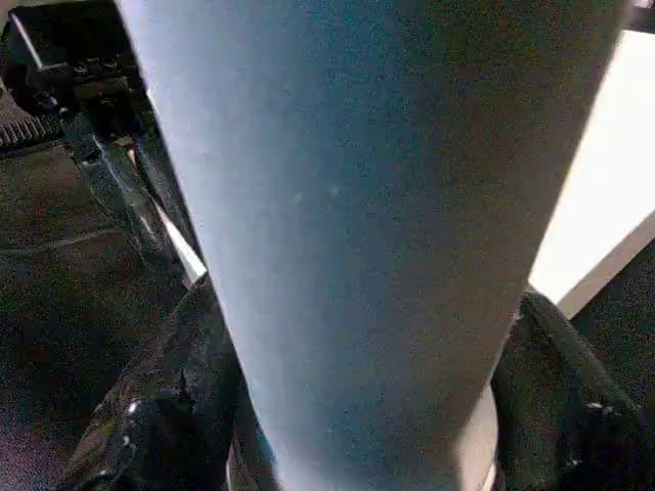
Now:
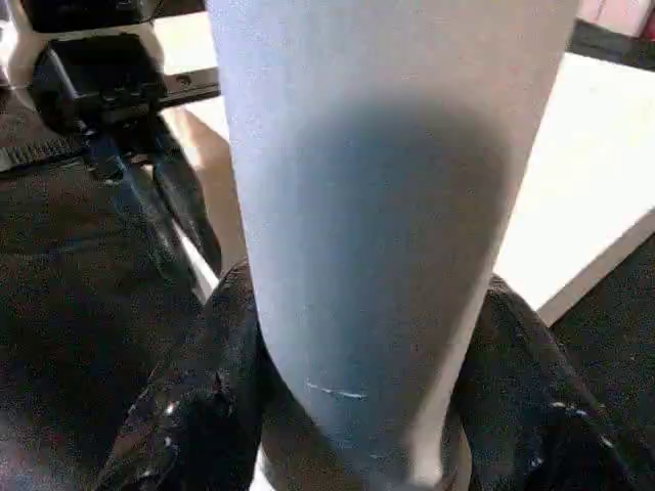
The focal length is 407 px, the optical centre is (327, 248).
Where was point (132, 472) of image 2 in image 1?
on the gripper
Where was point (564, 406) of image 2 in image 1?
on the gripper
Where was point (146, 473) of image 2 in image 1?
on the gripper
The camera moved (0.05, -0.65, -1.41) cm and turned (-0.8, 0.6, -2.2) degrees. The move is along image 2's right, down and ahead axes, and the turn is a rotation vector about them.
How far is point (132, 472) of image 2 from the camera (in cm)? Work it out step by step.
Same point in image 1: it moves with the camera, so can't triangulate
Estimated depth ≈ 5.1 cm
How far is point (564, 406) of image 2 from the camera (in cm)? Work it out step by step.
Same point in image 1: it moves with the camera, so can't triangulate
Estimated depth ≈ 6.0 cm
